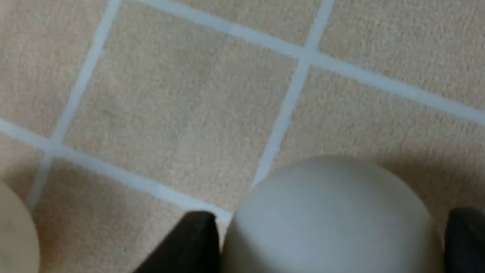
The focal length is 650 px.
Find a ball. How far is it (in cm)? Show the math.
Position in the image: (331, 253)
Endpoints: (223, 247), (441, 247)
Apparent span = 441 - 223 = 218 px
Physical span ≈ 3.7 cm
Depth = focal length · physical span / apparent span = 650 · 3.7 / 218 = 11.0 cm
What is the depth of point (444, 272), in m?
0.111
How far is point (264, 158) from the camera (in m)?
0.144
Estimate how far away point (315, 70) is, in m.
0.146
